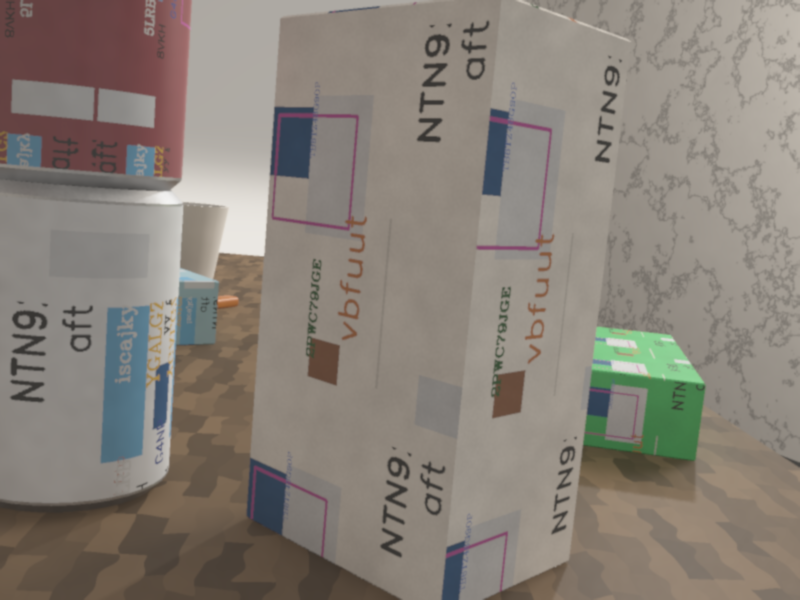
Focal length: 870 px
Give me the range from the camera to the spot at x=547, y=241.
1) 0.15 m 2) 0.43 m 3) 0.25 m 4) 0.09 m
-> 3
The can at x=85, y=343 and the box at x=433, y=288: which is further from the camera?
1) the box 2) the can
-> 2
Compute the depth of the spot at x=269, y=480 in camera coordinates.
1) 0.55 m 2) 0.29 m
-> 2
Which is closer to where the photo was taken from, the spot at x=114, y=230 or the spot at x=603, y=353?
1) the spot at x=603, y=353 2) the spot at x=114, y=230
-> 2
How far from the spot at x=114, y=230 is the can at x=85, y=343?
1) 0.04 m 2) 0.08 m
-> 1
Find the distance between the spot at x=595, y=299 and the camera.
1) 0.28 m 2) 0.19 m
-> 1
What's the camera depth reading for the spot at x=141, y=352?
1) 0.11 m 2) 0.30 m 3) 0.18 m
-> 2
